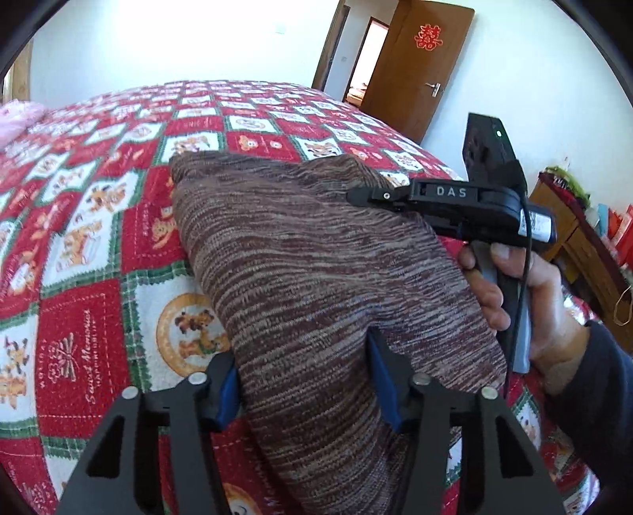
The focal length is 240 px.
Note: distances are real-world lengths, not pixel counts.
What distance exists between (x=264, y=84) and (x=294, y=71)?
40.97 inches

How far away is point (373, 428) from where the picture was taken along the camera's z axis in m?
0.086

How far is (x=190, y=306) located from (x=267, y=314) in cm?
5.4

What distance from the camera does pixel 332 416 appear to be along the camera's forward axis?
0.278ft

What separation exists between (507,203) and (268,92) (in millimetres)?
757

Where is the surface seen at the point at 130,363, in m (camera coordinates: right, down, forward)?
(-0.090, 0.048, 0.090)

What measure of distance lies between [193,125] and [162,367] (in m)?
0.338

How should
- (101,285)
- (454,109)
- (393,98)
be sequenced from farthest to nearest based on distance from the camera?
(393,98)
(454,109)
(101,285)

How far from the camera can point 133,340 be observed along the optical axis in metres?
0.098

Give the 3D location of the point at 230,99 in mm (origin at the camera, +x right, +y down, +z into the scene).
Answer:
(-188, -403, 451)

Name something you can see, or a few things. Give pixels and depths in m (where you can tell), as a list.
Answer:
- brown door [415, 67]
- bedspread [79, 277]
- brown knit garment [317, 277]: 0.117 m

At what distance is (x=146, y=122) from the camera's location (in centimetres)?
28.6

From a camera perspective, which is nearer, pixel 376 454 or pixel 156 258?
pixel 376 454

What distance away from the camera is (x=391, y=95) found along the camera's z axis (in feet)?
5.662

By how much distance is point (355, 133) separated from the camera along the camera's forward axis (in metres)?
0.426

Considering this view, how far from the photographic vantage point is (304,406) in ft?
0.276

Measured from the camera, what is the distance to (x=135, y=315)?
0.107 meters

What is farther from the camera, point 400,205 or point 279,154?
point 279,154
